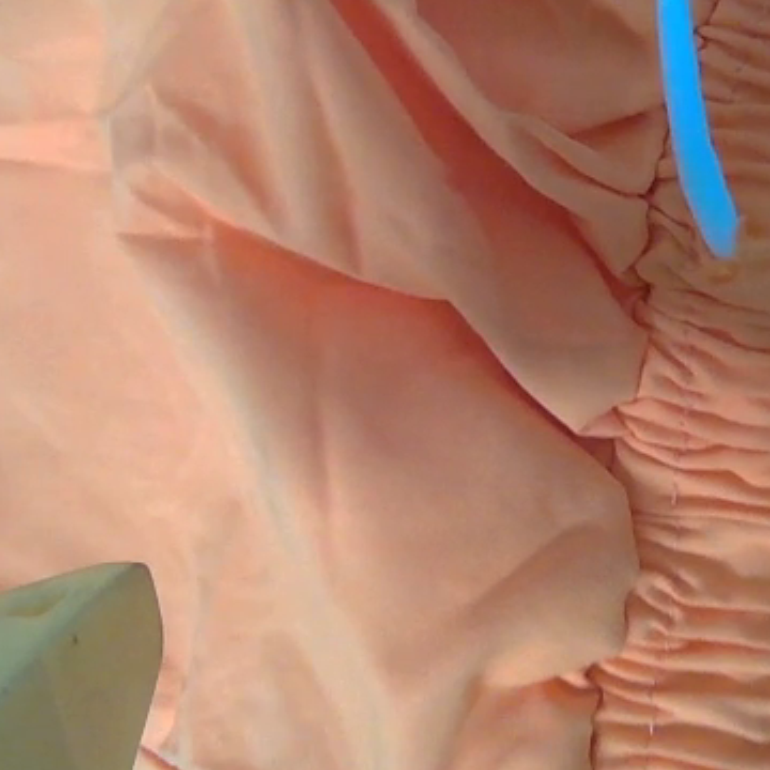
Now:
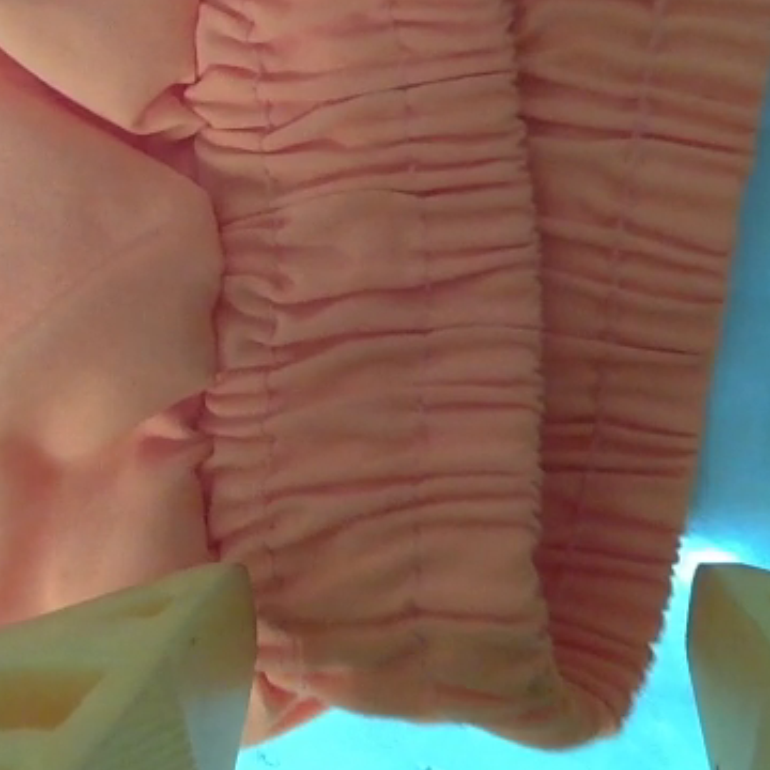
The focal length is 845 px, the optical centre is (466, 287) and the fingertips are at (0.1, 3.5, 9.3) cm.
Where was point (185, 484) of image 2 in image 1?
[579, 736]
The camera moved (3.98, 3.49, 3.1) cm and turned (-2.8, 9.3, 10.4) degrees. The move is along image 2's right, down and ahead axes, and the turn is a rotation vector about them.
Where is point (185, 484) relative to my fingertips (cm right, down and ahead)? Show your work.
Same point in image 1: (579, 736)
Lens distortion: small
With the camera's turn undone = (579, 736) rotated by (2.8, -9.3, -10.4) degrees = (513, 664)
Disparity in x = 513 − 185 = 328 px
Pixels from centre = 513 − 466 = 47 px
Depth = (focal length × move right − pixels from centre × move ahead) ÷ disparity = (845 × 3.98 − 47 × 3.1) ÷ 328 = (3363.1 − 145.7) ÷ 328 = 3217.4 ÷ 328 = 9.8 cm
Right of the camera = (x − centre x) × depth ÷ focal length = (185 − 466) × 9.8 ÷ 845 = -3.3 cm
Down from the camera = (y − centre y) × depth ÷ focal length = (484 − 287) × 9.8 ÷ 845 = 2.3 cm
From the fingertips = (right, down, depth) − fingertips = (-3.3, 2.3, 9.8) − (0.1, 3.5, 9.3) = (-3.4, -1.2, 0.5) cm
Is that point where the fingertips would close? maybe
